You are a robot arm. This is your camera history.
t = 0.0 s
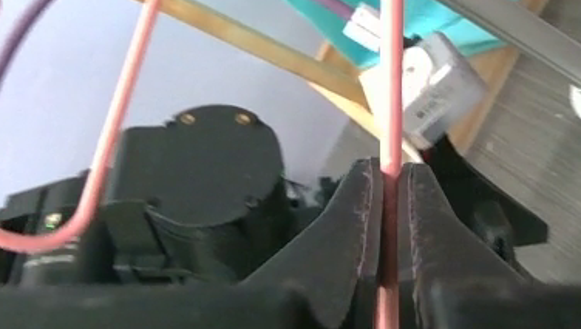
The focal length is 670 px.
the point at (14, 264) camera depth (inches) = 13.3
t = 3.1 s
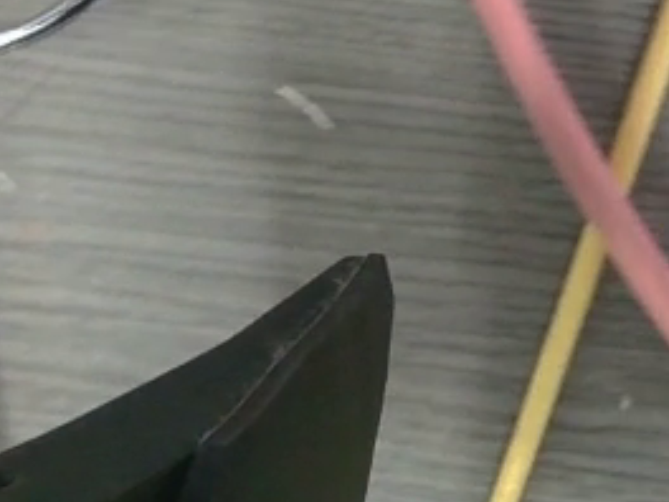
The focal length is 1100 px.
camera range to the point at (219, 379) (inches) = 4.1
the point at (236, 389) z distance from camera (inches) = 4.0
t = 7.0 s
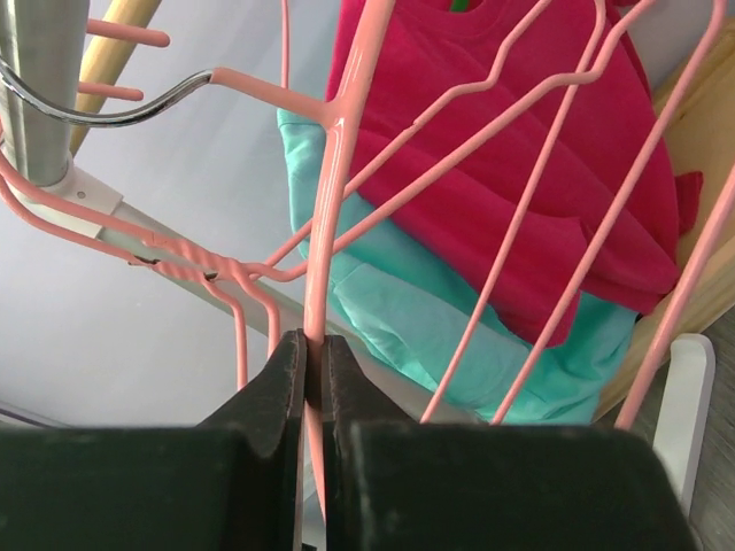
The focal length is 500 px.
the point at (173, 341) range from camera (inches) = 27.3
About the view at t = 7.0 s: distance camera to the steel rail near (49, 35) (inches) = 4.5
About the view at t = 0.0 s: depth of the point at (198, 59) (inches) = 28.6
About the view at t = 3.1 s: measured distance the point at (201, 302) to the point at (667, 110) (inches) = 3.2
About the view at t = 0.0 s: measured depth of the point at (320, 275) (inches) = 3.3
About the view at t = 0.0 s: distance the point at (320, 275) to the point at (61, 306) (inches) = 2.0
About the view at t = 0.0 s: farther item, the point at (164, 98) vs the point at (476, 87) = point at (164, 98)
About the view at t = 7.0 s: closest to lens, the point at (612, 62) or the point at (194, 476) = point at (194, 476)
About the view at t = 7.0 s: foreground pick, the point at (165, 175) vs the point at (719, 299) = point at (719, 299)
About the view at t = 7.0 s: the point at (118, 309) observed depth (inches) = 25.6
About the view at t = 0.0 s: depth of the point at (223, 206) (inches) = 10.2
